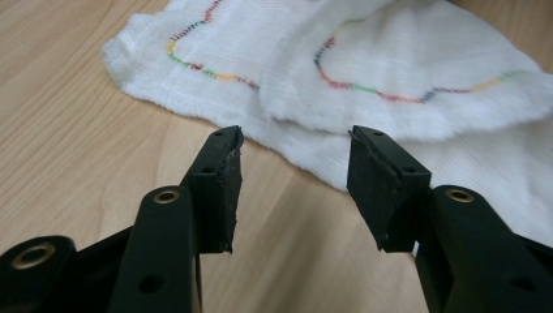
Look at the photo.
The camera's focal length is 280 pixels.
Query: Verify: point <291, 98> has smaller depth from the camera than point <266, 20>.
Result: Yes
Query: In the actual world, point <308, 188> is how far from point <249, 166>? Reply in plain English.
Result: Looks like 0.031 m.
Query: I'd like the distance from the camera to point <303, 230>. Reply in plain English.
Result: I'd estimate 0.127 m.
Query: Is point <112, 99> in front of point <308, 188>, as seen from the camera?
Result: No
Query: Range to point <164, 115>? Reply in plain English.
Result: About 0.154 m from the camera.
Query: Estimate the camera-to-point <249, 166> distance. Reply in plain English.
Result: Roughly 0.141 m.
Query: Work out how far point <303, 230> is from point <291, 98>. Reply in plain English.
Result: Just about 0.065 m.
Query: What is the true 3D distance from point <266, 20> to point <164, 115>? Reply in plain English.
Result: It comes to 0.088 m.
